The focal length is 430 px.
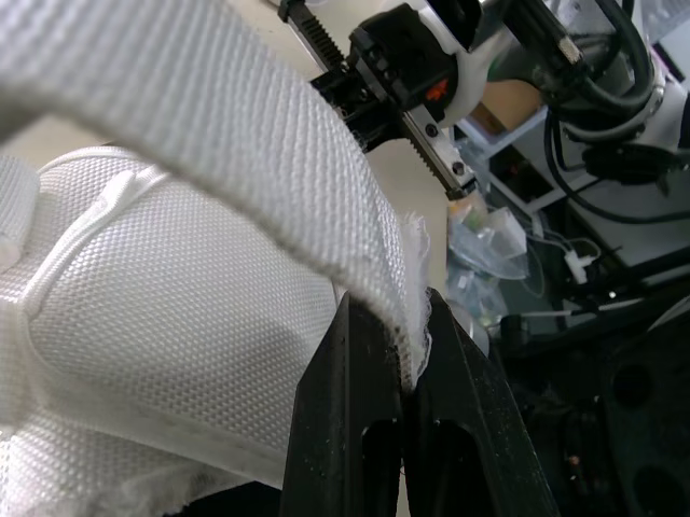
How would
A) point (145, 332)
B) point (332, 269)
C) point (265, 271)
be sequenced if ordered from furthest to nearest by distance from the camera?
point (265, 271) → point (145, 332) → point (332, 269)

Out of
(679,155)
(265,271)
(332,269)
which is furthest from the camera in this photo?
(679,155)

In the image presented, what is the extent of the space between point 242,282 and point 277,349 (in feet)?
0.07

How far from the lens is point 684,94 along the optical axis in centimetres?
28.0

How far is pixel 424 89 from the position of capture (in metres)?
0.17

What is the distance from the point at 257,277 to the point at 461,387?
0.220 feet

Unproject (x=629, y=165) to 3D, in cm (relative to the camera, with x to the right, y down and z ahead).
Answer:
(20.5, -6.8, 30.0)

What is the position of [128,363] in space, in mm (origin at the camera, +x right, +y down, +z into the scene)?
(-41, 20, 78)

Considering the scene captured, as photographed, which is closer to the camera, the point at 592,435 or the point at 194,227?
the point at 194,227

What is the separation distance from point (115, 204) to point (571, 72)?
14.0cm

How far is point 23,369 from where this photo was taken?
0.08 meters

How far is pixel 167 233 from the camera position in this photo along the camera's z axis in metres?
0.11

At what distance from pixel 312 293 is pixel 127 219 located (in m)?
0.05

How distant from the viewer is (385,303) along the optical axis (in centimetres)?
6.4

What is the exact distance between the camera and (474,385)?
63 millimetres

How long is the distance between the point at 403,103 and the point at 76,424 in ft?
0.50

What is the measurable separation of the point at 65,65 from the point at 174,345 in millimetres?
55

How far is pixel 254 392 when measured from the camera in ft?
0.29

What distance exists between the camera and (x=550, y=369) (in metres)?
0.47

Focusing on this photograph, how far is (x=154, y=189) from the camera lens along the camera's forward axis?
11.5 centimetres

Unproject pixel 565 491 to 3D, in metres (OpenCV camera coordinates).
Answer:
(0.150, 0.159, 0.282)

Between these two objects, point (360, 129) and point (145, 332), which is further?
point (360, 129)
